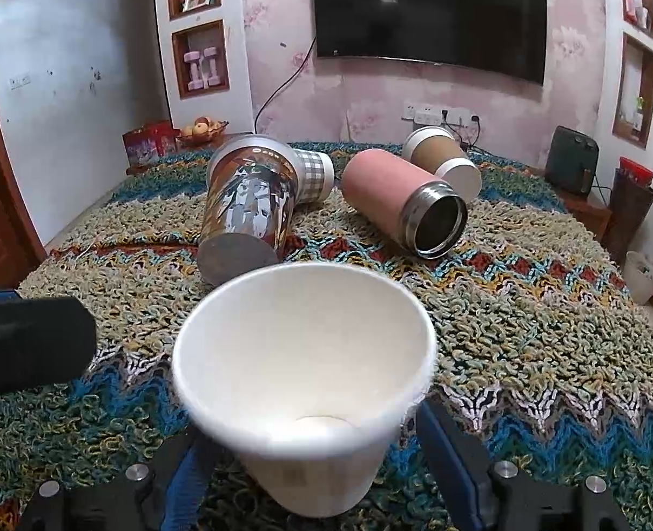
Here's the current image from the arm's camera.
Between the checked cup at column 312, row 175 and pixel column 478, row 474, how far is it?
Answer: ~28.0 centimeters.
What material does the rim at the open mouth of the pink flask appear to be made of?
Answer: Shiny metal
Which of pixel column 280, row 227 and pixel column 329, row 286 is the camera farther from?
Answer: Pixel column 280, row 227.
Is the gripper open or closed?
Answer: It appears to be open.
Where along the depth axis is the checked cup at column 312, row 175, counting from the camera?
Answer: ~30.5 centimeters.
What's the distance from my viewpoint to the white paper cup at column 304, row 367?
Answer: ~12.3 centimeters.
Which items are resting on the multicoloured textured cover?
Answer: A pink flask and several cups, including a white one, a checked one and a brown and white one, are resting on it.
